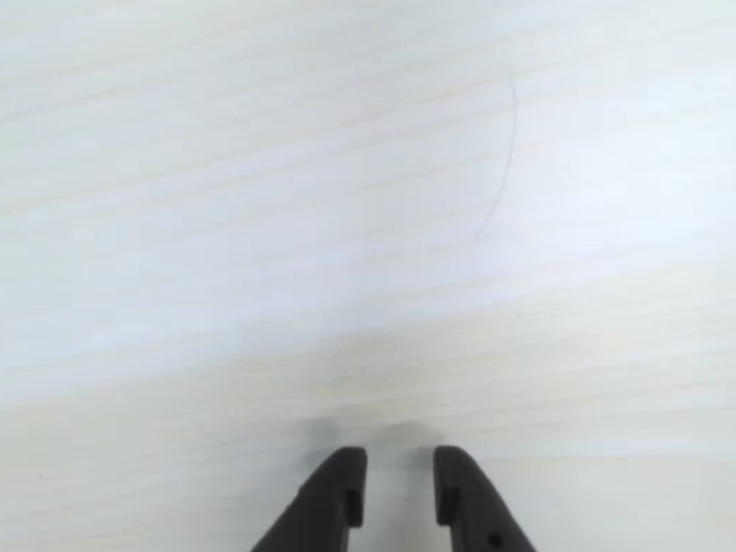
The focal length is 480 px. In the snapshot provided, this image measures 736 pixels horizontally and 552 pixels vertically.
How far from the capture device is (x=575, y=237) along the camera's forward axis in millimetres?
123

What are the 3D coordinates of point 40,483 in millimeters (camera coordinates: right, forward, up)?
(-93, 128, -59)

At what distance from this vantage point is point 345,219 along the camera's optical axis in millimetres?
127

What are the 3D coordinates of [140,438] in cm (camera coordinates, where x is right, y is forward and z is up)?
(-6.3, 12.7, -4.5)

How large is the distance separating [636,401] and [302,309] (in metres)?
0.086

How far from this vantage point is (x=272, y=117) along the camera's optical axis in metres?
0.130

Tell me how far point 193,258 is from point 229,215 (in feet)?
0.050

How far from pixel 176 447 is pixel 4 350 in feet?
0.189

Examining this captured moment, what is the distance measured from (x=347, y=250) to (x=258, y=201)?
2.7 cm

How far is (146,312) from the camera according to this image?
0.130 meters

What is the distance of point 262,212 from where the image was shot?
0.128 metres

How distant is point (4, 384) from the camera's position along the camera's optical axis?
0.429 feet

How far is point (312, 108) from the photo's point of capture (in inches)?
5.11

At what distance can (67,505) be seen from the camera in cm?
12.7

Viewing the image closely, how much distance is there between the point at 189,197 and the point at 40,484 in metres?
0.092

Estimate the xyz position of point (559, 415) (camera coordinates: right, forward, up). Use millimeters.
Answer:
(48, 120, -35)

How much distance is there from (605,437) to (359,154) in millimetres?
94

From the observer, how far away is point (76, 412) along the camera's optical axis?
13.0 centimetres
